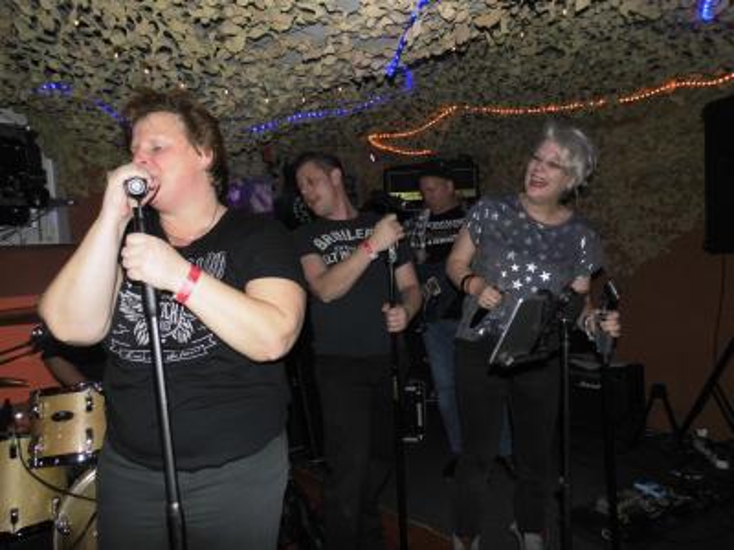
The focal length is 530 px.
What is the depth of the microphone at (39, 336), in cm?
210.0
